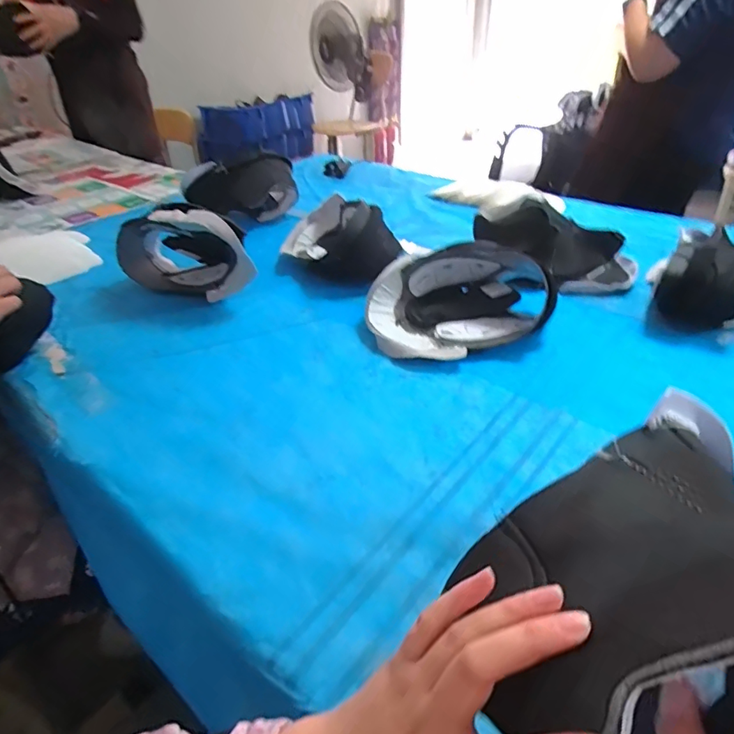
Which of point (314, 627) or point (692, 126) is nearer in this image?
point (314, 627)

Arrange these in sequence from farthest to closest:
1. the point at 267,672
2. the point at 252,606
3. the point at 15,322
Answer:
the point at 15,322
the point at 252,606
the point at 267,672

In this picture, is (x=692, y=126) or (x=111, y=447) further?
(x=692, y=126)

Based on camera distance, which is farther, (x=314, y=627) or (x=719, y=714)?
(x=314, y=627)

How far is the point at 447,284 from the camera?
2.575 ft

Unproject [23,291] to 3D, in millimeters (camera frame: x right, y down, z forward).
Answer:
(-489, -108, 708)

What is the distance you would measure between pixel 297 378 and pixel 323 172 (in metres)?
0.995

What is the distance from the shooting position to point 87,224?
1347mm

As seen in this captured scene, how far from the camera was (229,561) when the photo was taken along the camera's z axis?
466 millimetres

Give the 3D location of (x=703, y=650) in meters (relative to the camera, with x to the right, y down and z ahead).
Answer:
(0.132, 0.111, 0.196)

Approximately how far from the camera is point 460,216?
117.3cm

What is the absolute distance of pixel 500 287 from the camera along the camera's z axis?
0.775 m

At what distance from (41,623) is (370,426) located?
0.551m

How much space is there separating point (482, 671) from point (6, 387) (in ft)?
2.763

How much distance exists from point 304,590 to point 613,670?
29.7cm

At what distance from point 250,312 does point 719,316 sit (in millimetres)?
708

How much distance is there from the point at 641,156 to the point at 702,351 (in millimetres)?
933

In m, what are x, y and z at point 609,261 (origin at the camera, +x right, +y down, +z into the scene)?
(0.417, -0.182, 0.857)

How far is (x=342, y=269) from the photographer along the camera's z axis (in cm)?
89.1

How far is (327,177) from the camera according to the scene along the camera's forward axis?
1.480m

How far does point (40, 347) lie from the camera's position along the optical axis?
2.619 feet

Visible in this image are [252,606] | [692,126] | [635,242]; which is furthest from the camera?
[692,126]

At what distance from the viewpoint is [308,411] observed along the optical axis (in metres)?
0.632
